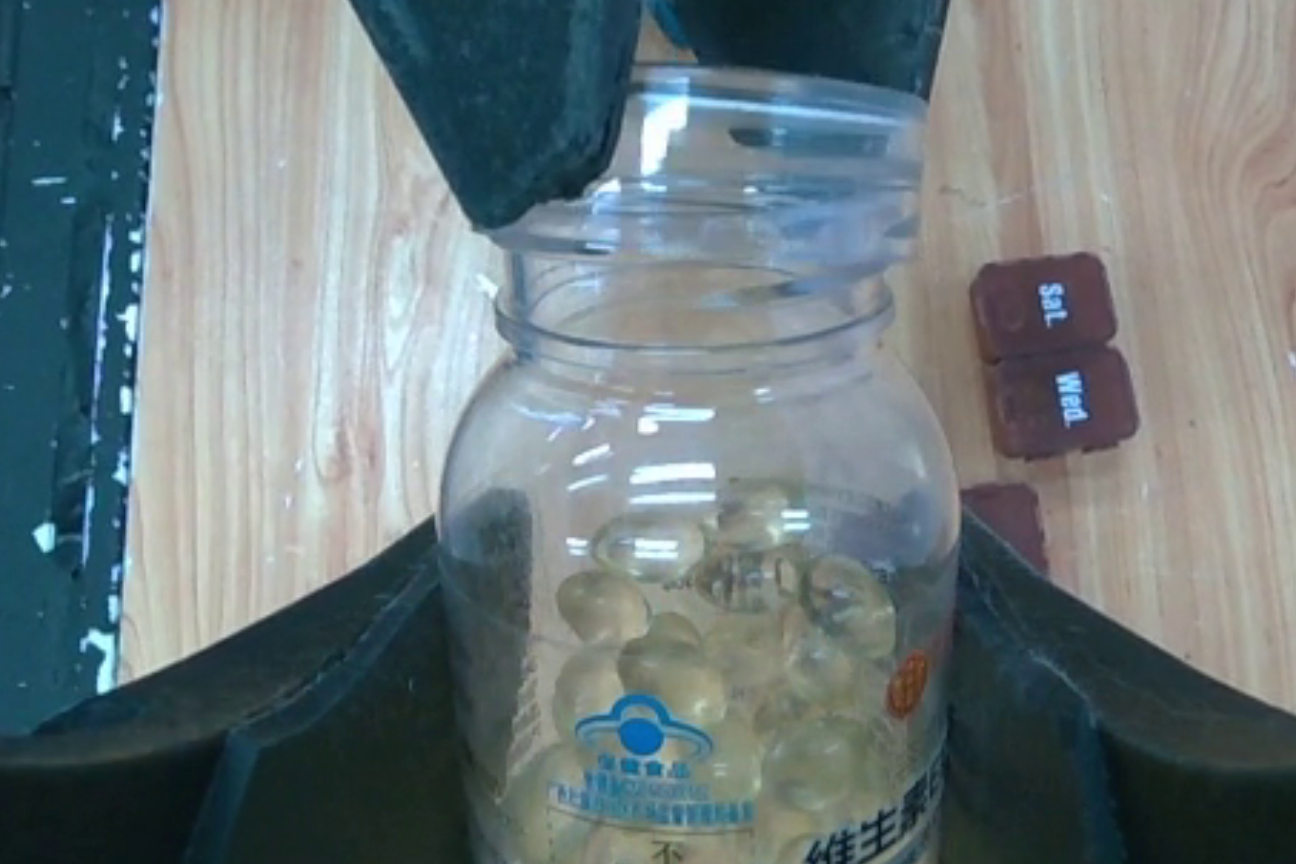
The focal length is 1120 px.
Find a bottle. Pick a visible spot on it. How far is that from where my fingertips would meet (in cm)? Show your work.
Where the fingertips would meet: at (713, 514), depth: about 14.9 cm
Bottle: at (702, 510), depth: about 9.2 cm
Forward = object depth - fingertip depth = 9.2 - 14.9 = -5.7 cm
Right of the fingertips: about 0.2 cm
Down from the fingertips: about -0.8 cm
Straight-line distance = sqrt(forward^2 + right^2 + down^2) = sqrt((-5.7)^2 + 0.2^2 + (-0.8)^2) = 5.8 cm
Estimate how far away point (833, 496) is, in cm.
9.5
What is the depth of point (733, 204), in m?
0.09
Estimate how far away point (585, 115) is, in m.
0.08
